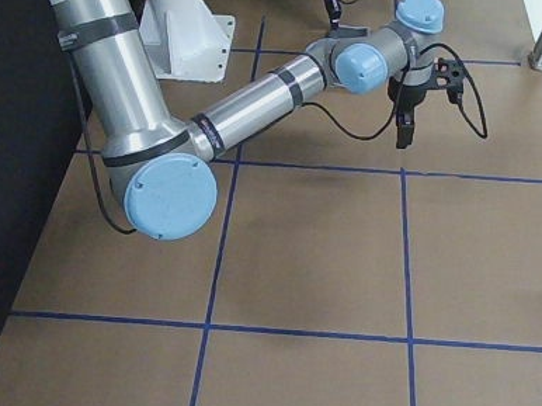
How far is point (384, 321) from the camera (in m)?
1.030
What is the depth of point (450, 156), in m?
1.269
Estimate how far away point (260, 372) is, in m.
0.972
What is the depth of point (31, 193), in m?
1.273
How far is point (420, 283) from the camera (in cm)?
107.5
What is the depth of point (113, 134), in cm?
64.6
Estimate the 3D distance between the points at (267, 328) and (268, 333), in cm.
1.1
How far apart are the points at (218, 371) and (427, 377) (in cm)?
39.1
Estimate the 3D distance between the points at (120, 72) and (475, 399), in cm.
81.7
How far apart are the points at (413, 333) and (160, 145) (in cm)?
64.2
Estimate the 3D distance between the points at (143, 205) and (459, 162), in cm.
85.2
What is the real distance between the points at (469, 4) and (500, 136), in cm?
53.7
